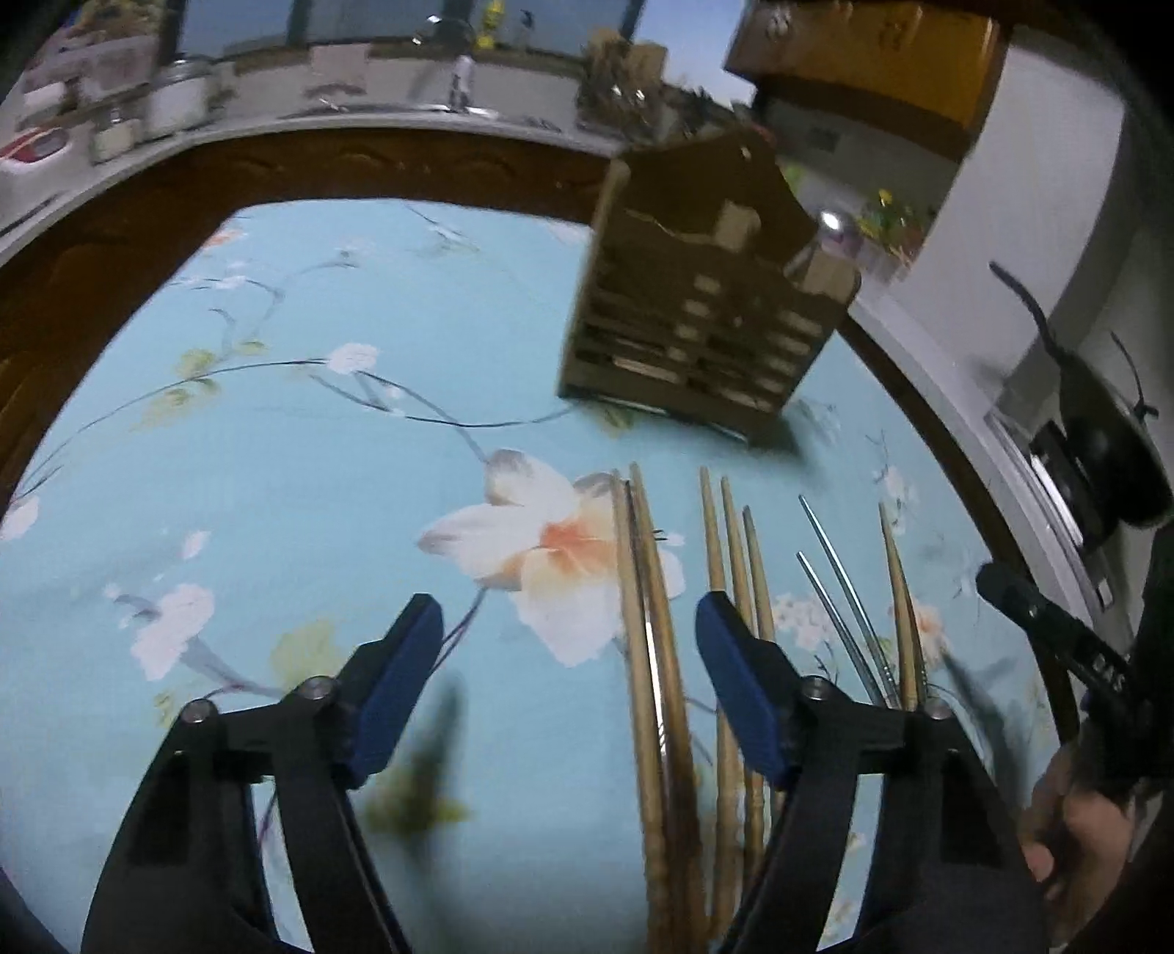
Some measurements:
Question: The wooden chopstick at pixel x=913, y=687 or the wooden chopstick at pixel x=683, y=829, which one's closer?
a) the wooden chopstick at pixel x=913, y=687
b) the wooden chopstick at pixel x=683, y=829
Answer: b

